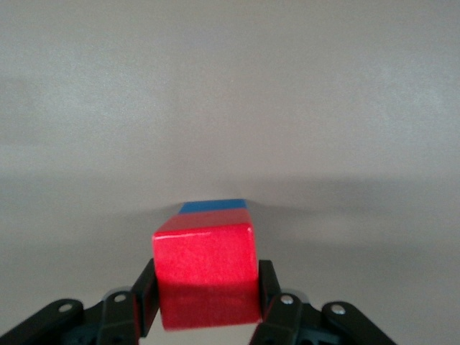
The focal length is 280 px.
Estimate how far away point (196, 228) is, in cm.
13.7
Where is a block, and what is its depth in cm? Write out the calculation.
Pixel: (205, 258)
Edges: (157, 273), (257, 263)
Size in the image = sqrt((257 - 157)^2 + (273 - 263)^2) = 100 px
Actual size: about 4.9 cm
Distance = focal length * actual size / size in the image = 280 * 4.9 / 100 = 13.7 cm
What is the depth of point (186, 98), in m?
0.216
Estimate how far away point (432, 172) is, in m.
0.224
